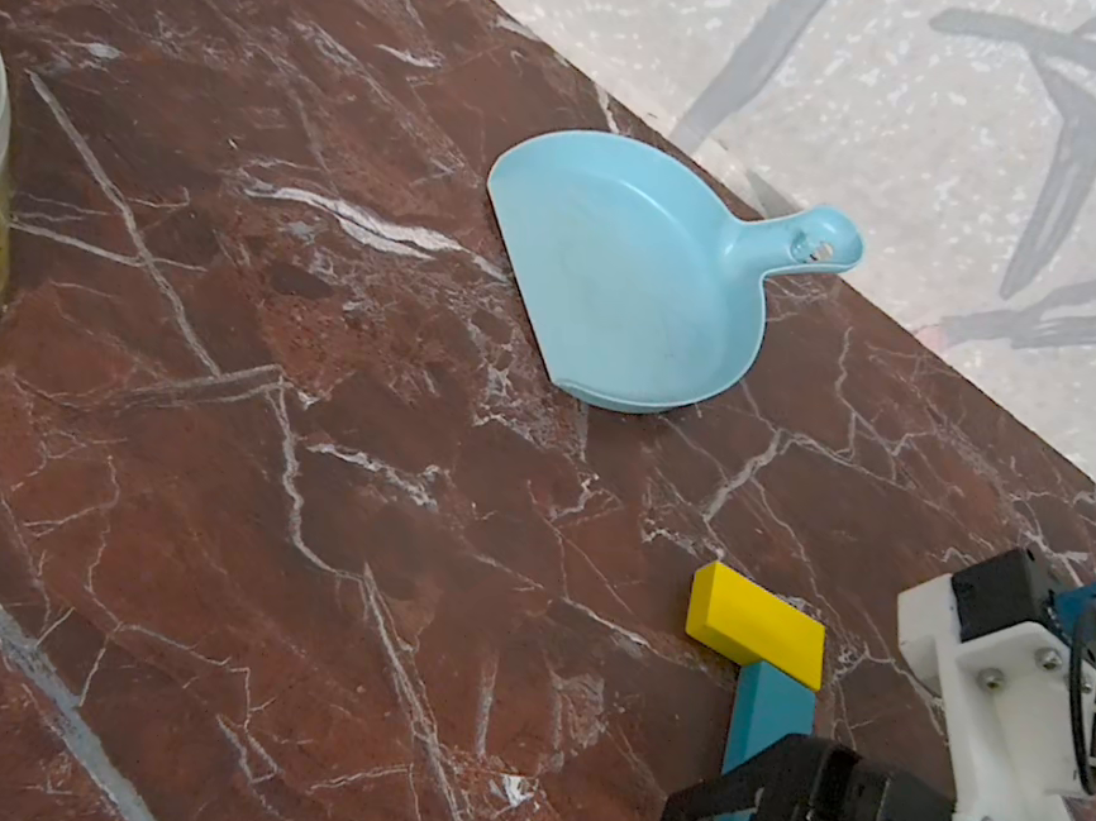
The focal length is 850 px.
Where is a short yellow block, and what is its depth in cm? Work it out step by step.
Position in the image: (739, 616)
Endpoints: (692, 591), (822, 665)
Span in pixels = √((822 - 692)² + (665 - 591)²) = 150 px
Physical span ≈ 6.6 cm
Distance = focal length · physical span / span in pixels = 850 · 6.6 / 150 = 37.4 cm
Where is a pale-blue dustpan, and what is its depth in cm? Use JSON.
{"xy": [638, 268], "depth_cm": 44.0}
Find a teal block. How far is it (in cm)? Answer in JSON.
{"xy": [773, 701], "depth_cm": 35.0}
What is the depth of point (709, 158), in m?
0.52
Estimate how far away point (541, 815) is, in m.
0.30
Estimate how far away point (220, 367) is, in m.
0.32
